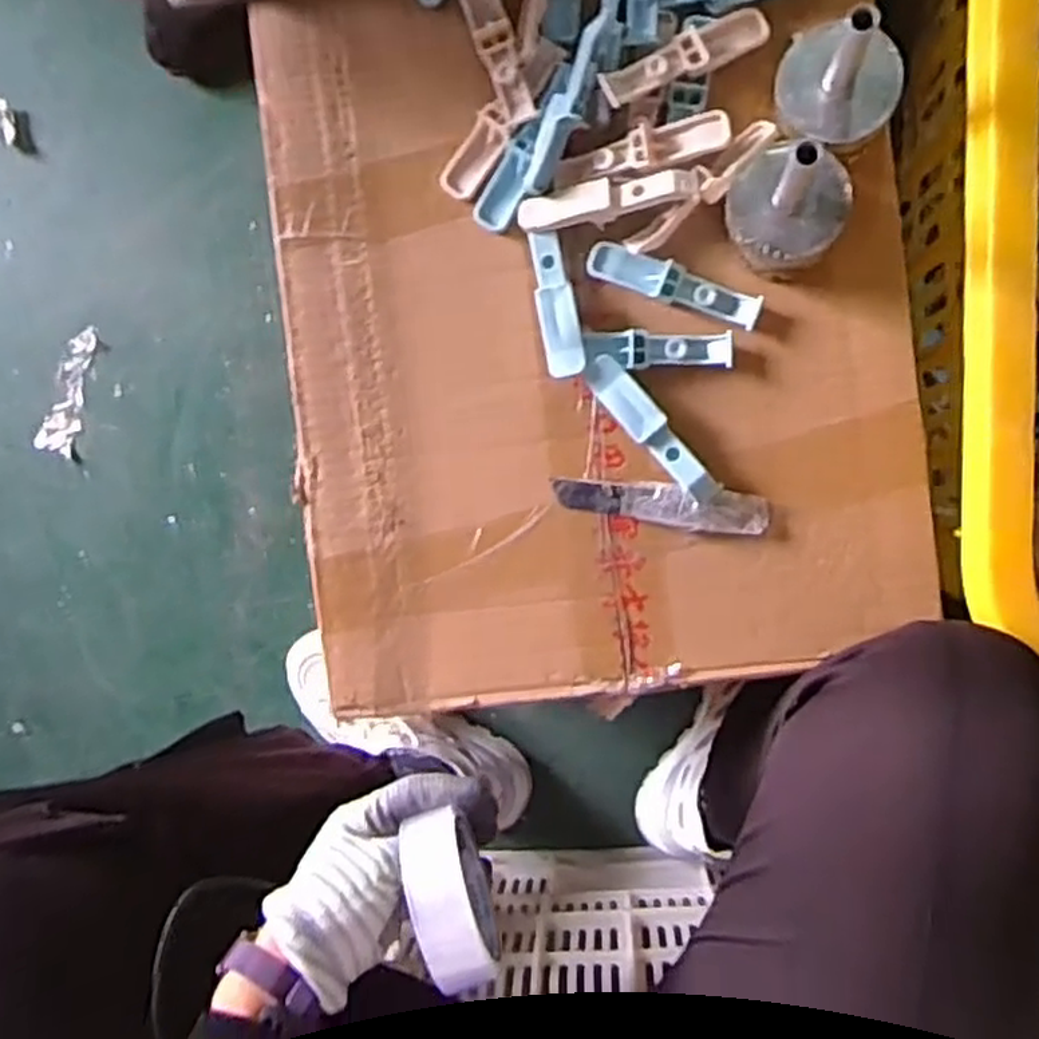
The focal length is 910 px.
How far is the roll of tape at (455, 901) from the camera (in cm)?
53.3
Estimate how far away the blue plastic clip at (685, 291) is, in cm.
50.0
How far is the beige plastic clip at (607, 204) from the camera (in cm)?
49.5
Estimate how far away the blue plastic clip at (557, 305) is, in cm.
50.2
